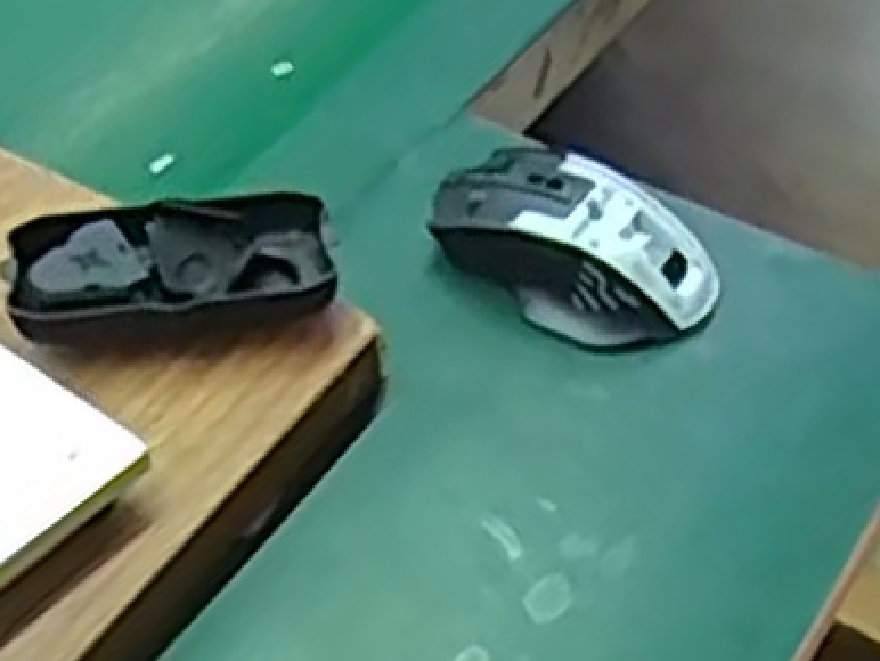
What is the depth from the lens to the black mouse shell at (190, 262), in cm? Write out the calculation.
Edges: (5, 297), (332, 253)
True size across the line of sight ≈ 11.6 cm
Apparent size = √((332 - 5)² + (297 - 253)²) = 330 px
Focal length ≈ 1640 px
Distance from the camera = focal length · true size / apparent size = 1640 · 11.6 / 330 = 57.6 cm
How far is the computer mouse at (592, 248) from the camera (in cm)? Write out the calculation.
Edges: (470, 165), (693, 333)
True size across the line of sight ≈ 10.8 cm
Apparent size = √((693 - 470)² + (333 - 165)²) = 279 px
Distance from the camera = focal length · true size / apparent size = 1640 · 10.8 / 279 = 63.5 cm
